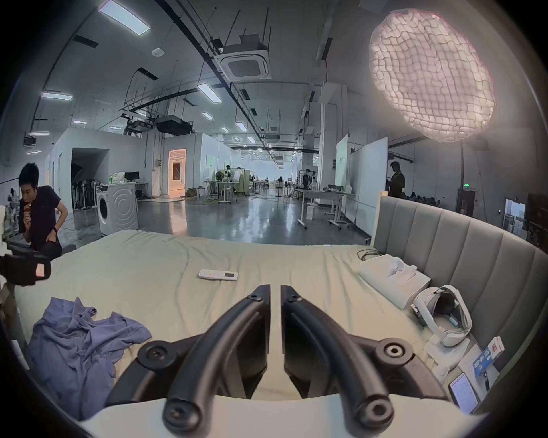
Q: If I'm looking through this camera, how far away is pixel (320, 181)?
A: About 5.77 meters from the camera.
Q: So how far away from us is pixel (372, 175) in this picture?
A: It's 2.64 meters away.
Q: Quick check: how far is pixel (372, 175) from pixel (396, 130)?
A: Roughly 5.30 meters.
Q: Which is further off, pixel (396, 130) or pixel (193, 210)?
A: That's pixel (396, 130).
Q: closer one? pixel (350, 264) / pixel (193, 107)
A: Pixel (350, 264).
Q: Given 9.8 meters, is pixel (341, 124) nearer the camera than that?
A: Yes.
Q: how far pixel (320, 181) from pixel (193, 210)
A: roughly 4.43 meters
